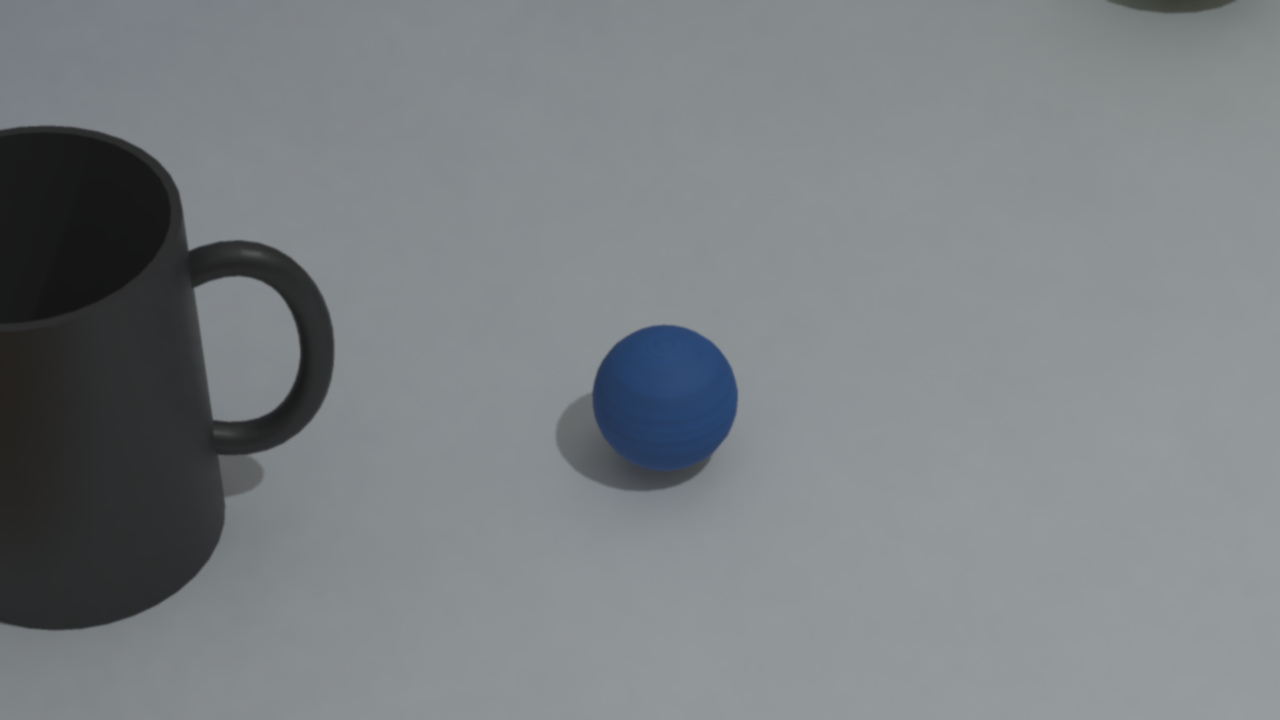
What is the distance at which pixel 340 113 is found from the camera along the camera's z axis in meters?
1.027

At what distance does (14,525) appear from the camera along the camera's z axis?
0.826 metres

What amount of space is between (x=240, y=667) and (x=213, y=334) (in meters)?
0.140

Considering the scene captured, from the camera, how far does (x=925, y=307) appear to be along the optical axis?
95.2 centimetres

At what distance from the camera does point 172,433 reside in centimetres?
83.1

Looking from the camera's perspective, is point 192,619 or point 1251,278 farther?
point 1251,278

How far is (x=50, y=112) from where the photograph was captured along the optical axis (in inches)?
40.51

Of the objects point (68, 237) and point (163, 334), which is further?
point (68, 237)

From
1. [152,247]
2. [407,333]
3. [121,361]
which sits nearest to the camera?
[121,361]

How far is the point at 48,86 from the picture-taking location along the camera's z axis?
3.411 ft

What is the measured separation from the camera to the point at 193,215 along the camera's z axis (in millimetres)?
988

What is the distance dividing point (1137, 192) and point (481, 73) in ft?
0.745

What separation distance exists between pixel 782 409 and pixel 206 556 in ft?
0.586

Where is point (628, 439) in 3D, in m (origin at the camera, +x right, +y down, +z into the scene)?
(-0.003, 0.023, 0.877)

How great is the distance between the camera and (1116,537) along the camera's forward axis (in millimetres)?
877

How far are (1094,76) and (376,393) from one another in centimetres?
28.3

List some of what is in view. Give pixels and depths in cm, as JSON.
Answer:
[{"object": "ball", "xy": [665, 397], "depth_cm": 87.0}]

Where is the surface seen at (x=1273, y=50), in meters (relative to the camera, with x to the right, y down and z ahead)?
(0.219, -0.107, 1.048)
